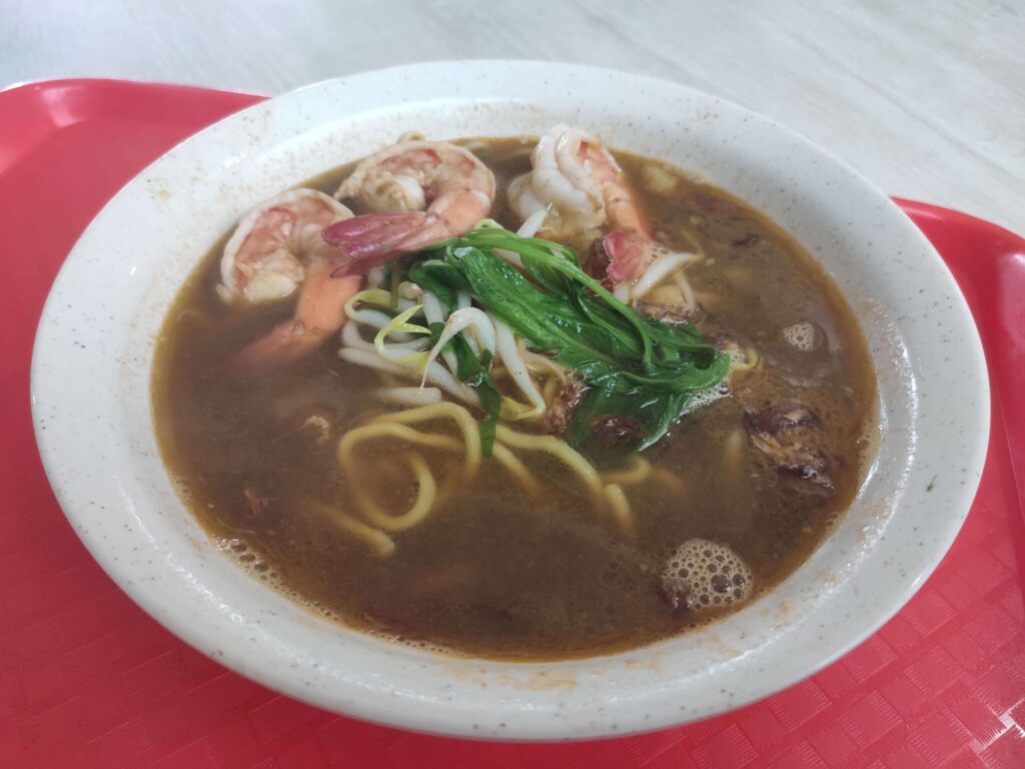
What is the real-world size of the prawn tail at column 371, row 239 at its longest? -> About 2.7cm
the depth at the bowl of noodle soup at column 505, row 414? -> About 23.1cm
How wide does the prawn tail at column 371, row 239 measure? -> About 1.4cm
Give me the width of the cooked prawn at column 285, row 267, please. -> About 3.8cm
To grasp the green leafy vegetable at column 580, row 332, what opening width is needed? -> About 3.9cm
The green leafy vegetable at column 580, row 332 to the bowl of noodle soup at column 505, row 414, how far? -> About 2.9cm
